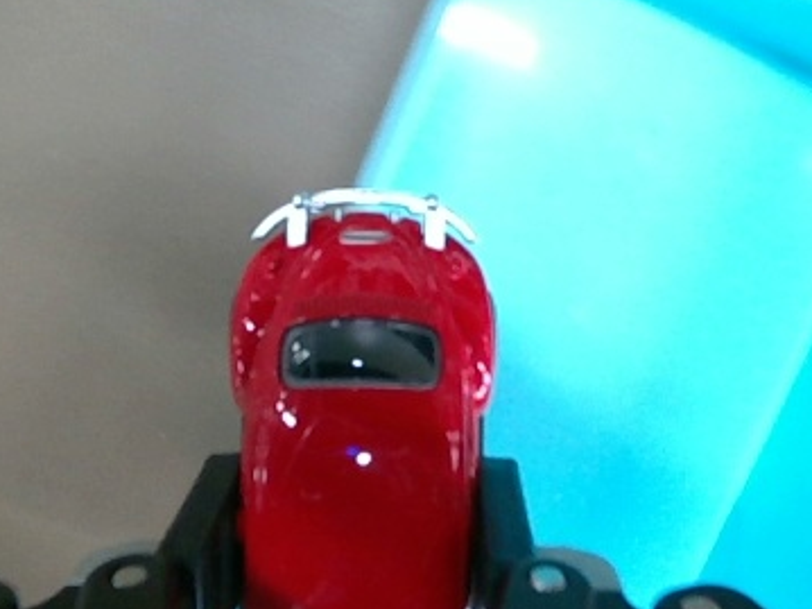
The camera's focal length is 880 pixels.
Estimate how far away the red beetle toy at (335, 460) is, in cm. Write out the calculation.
Actual size ≈ 3.6 cm
Edges: (240, 460), (479, 461)
Size in the image = sqrt((479 - 240)^2 + (461 - 460)^2) = 239 px
Distance from the camera = focal length * actual size / size in the image = 880 * 3.6 / 239 = 13.3 cm
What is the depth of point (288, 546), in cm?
12.5
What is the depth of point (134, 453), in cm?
39.1
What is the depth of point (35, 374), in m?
0.383
